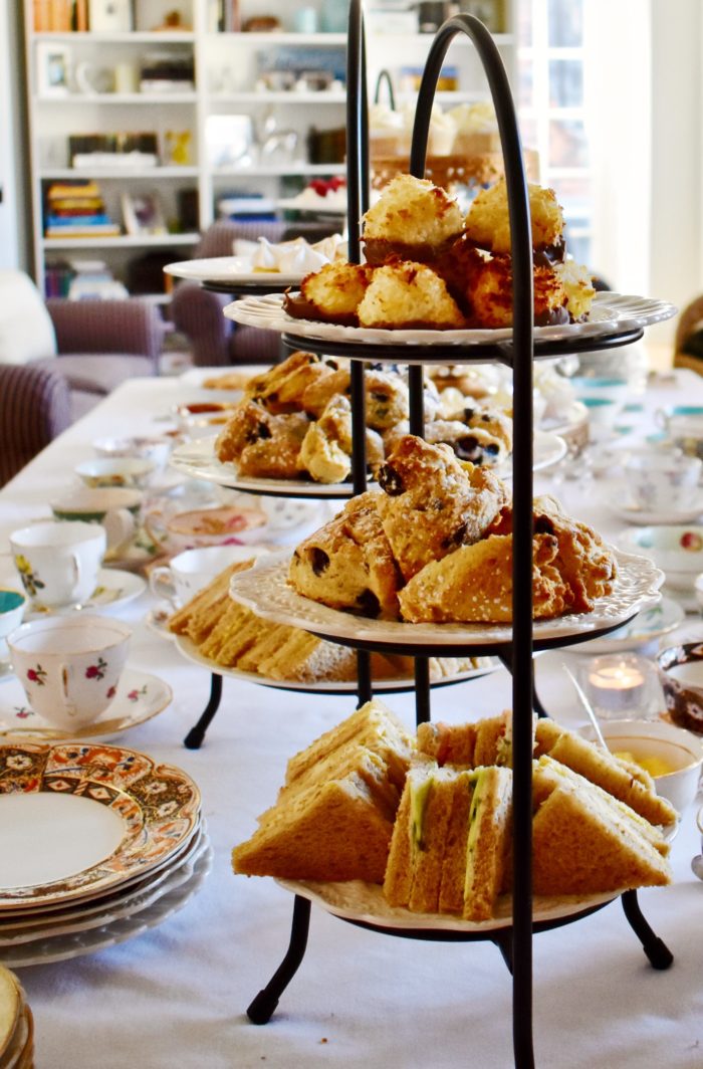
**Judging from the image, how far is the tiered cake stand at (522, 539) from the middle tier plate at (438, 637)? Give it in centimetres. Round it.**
Straight line: 6 cm.

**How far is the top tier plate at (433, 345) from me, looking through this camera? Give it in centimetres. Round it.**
Its depth is about 87 cm.

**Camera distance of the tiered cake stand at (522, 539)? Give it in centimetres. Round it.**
86 cm.

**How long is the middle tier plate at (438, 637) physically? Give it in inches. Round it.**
Best guess, 8 in.

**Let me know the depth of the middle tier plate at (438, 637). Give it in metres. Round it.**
Roughly 0.89 m.

